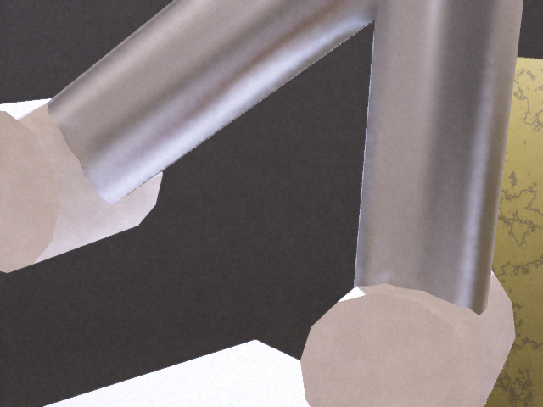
Which is closest to the camera between the spot at (x=155, y=24) and the spot at (x=247, y=114)? Tell me briefly.
The spot at (x=155, y=24) is closest.
Which is closest to the camera between the spot at (x=243, y=20) and the spot at (x=517, y=58)? Tell me briefly.
The spot at (x=243, y=20) is closest.
Which is closest to the camera between the spot at (x=319, y=35) and the spot at (x=19, y=13)? Tell me briefly.
The spot at (x=319, y=35) is closest.
how far between the spot at (x=307, y=383) and the spot at (x=247, y=114)
Answer in inches. Tell me briefly.
Approximately 104.1 in.
If I'm looking through this camera, how far away is the spot at (x=307, y=383) in inches? Tell me briefly.
The spot at (x=307, y=383) sits about 18.4 in away.
Quick check: how far is the spot at (x=517, y=58) from the spot at (x=243, y=20) in inches? Tell me briefly.
My estimate is 23.2 in.
